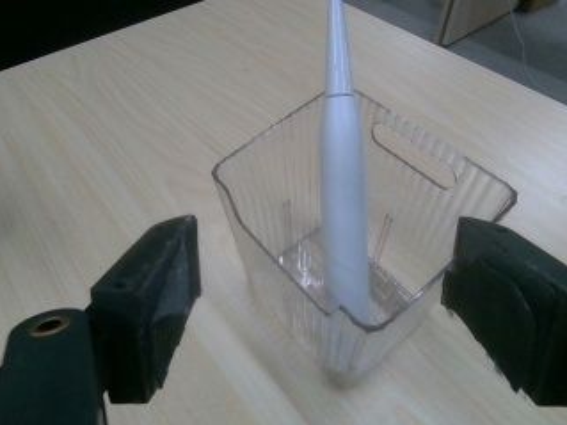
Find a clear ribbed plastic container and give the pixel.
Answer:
[436, 191]

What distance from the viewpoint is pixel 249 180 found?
209mm

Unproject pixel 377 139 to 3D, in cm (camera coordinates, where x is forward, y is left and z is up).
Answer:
(22.2, -5.4, 4.2)

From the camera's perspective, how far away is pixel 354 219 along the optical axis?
19.7cm

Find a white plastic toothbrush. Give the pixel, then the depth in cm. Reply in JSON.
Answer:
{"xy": [342, 205], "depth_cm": 19.7}

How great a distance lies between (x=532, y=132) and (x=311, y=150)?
255mm

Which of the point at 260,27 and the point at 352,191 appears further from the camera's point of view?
the point at 260,27

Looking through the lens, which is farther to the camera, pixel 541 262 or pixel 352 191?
pixel 352 191

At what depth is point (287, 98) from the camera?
1.309 ft

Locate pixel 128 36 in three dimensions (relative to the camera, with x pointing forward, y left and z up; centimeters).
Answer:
(48.9, 19.5, 22.2)

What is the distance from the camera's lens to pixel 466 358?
233mm

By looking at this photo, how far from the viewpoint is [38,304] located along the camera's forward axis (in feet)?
0.864

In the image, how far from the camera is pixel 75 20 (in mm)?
560

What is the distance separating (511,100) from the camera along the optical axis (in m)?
0.387

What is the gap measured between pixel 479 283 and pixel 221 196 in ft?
0.427

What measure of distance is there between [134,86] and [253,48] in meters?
0.144

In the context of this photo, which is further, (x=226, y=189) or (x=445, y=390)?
(x=445, y=390)

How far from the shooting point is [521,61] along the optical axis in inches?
61.18

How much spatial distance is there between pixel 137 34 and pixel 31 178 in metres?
0.251
